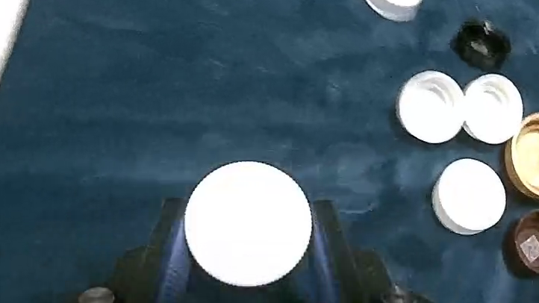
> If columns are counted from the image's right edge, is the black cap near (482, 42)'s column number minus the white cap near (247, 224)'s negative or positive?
negative
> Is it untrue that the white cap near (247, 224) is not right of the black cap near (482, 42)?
no
